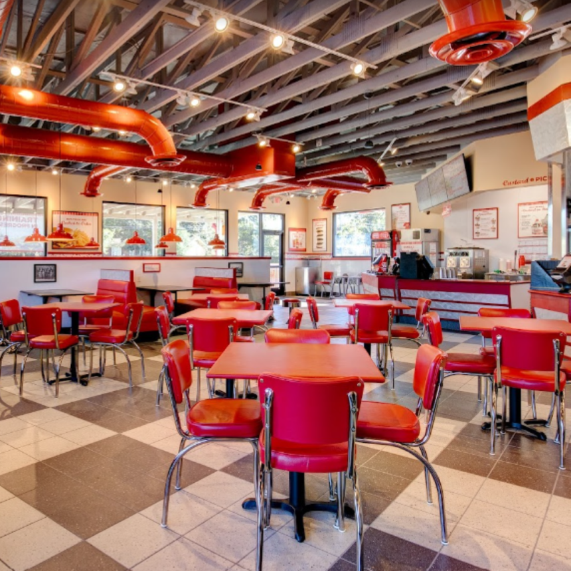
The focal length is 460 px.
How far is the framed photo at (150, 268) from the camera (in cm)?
907.8
